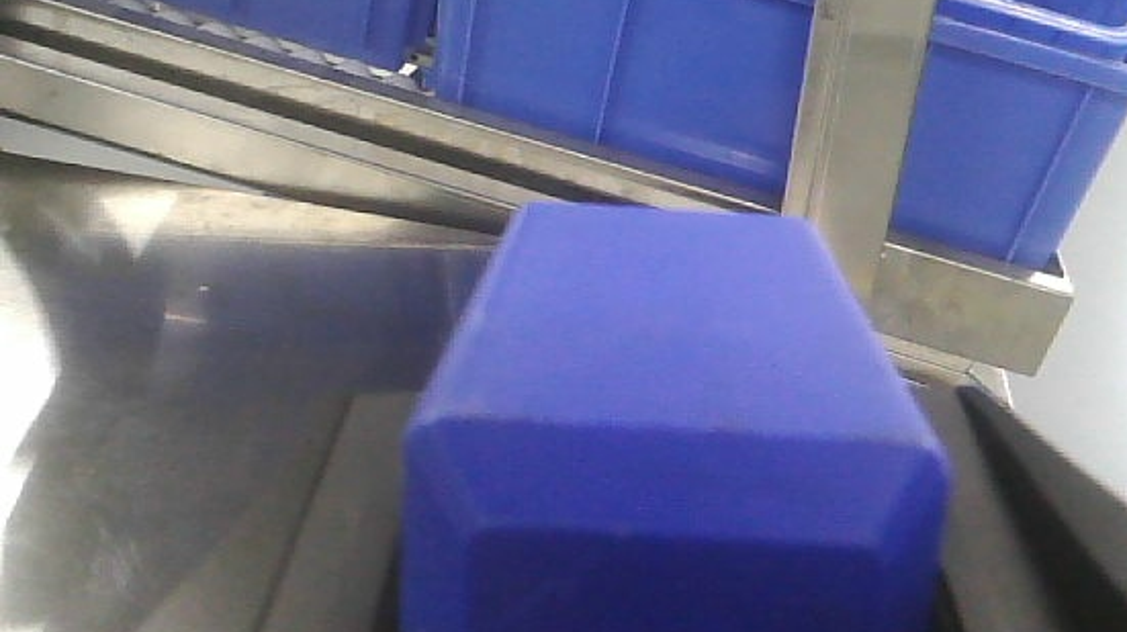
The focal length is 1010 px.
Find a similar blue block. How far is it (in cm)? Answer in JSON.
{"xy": [675, 463], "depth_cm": 7.3}
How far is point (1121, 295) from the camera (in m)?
2.134
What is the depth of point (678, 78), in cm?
66.9
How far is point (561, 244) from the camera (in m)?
0.107
